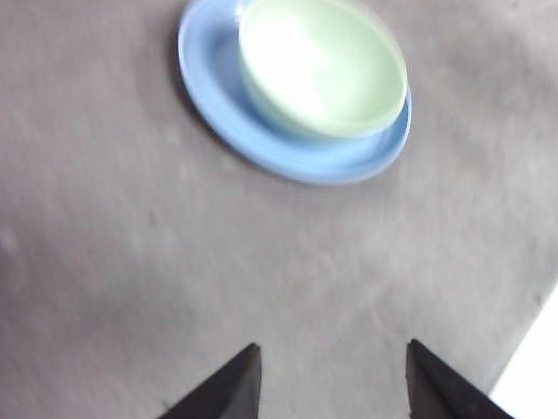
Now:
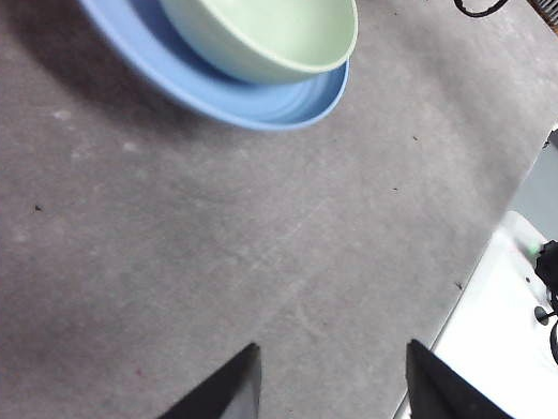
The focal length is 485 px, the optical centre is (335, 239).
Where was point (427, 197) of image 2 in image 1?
[507, 208]
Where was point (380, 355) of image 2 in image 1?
[453, 364]
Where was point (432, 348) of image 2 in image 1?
[506, 361]
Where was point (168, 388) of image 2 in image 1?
hidden
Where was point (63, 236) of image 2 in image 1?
[173, 242]
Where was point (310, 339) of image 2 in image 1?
[384, 344]
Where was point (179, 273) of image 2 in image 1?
[268, 277]
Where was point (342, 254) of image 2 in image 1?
[418, 264]
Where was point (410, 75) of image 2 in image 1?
[494, 84]
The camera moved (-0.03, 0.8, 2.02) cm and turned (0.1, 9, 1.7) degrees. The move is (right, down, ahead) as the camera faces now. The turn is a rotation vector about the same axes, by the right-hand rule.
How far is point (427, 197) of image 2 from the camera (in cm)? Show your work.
In image 1: (507, 208)
Lens distortion: small
With the camera's turn undone = (507, 208) rotated by (-0.1, -9, -1.7) degrees = (424, 206)
Parallax in y = 206 - 197 = 9 px, too small to triangulate
Depth: about 47.5 cm
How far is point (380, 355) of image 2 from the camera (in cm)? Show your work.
In image 1: (453, 364)
Lens distortion: small
With the camera's turn undone = (453, 364) rotated by (-0.1, -9, -1.7) degrees = (378, 359)
Parallax in y = 359 - 355 = 4 px, too small to triangulate
Depth: about 36.6 cm
